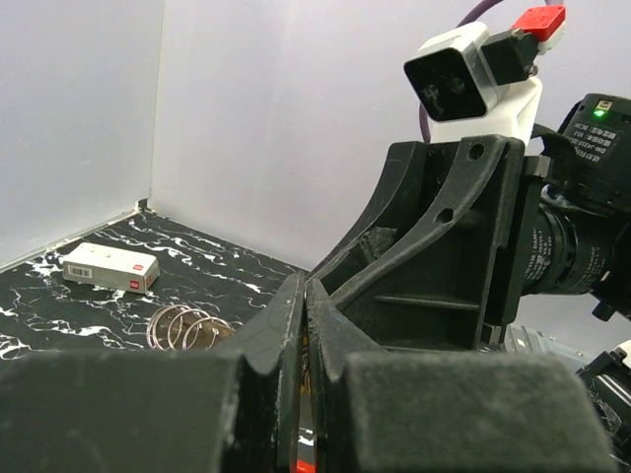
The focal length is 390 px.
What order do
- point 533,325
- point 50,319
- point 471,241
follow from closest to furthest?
1. point 471,241
2. point 50,319
3. point 533,325

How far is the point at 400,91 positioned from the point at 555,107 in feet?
0.728

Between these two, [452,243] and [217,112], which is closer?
[452,243]

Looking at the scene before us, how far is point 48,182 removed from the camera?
0.591 m

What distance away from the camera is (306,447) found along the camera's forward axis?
0.390 metres

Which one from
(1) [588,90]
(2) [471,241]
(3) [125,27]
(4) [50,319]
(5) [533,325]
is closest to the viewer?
(2) [471,241]

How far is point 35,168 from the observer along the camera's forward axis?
56.0cm

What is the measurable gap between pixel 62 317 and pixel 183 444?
21.11 inches

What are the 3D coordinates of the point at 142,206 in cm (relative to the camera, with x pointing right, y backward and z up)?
(-35.3, -82.0, 7.0)

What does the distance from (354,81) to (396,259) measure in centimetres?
53.5

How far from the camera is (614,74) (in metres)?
0.515

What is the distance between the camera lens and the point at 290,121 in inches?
26.78

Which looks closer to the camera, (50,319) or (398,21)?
(50,319)

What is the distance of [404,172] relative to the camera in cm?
20.1

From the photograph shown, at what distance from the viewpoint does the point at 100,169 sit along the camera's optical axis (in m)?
0.681

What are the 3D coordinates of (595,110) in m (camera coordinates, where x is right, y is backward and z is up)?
(0.157, -0.208, 0.070)

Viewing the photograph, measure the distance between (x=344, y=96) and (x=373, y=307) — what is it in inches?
21.38

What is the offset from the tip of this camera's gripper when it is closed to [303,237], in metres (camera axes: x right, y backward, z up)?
(-0.008, -0.599, 0.021)

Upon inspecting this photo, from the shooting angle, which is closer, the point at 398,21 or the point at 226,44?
the point at 398,21

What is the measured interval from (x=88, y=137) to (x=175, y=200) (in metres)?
0.220

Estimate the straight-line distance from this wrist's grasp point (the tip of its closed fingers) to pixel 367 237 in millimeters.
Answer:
58

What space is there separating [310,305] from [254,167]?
0.646 meters

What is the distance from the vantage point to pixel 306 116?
0.668 m

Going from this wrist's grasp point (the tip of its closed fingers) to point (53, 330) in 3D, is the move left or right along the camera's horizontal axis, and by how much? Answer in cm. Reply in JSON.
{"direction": "left", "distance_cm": 29.8}

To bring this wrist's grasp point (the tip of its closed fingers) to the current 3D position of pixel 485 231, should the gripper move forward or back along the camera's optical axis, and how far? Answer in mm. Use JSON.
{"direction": "forward", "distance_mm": 20}

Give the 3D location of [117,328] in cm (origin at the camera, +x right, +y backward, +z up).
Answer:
(-23.6, -47.6, -11.1)

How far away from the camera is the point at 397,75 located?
60.3 centimetres
